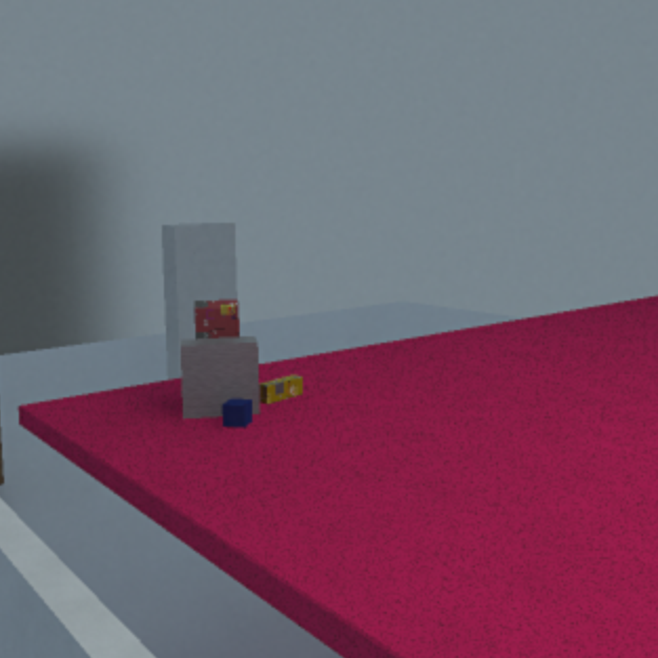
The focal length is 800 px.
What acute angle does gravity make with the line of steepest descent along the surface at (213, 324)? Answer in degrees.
about 14°
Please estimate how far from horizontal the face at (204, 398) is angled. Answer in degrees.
about 90°
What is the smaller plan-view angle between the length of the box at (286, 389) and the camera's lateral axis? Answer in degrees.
about 48°
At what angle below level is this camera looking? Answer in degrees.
about 10°
